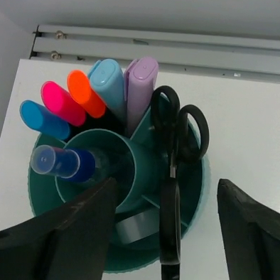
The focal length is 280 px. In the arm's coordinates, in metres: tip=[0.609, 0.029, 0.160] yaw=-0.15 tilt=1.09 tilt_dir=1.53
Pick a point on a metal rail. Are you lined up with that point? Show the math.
Metal rail: pixel (232, 53)
Spot straight below the gripper: (201, 194)
Error right in the picture ≈ 0.038 m
Error up in the picture ≈ 0.162 m
Picture right, in the arm's axes = (cos(yaw), sin(yaw)) = (cos(-0.15), sin(-0.15)) = (0.989, -0.149)
Picture up, in the arm's axes = (-sin(yaw), cos(yaw)) = (0.149, 0.989)
Move = error right × picture right + error up × picture up = 0.038 × (0.989, -0.149) + 0.162 × (0.149, 0.989) = (0.062, 0.155) m
Goal = tip + move = (0.609, 0.029) + (0.062, 0.155) = (0.671, 0.184) m
Distance to move = √(0.062² + 0.155²) = 0.167 m
Lined up (within 0.02 m)? 0.167 ≥ 0.02, so no
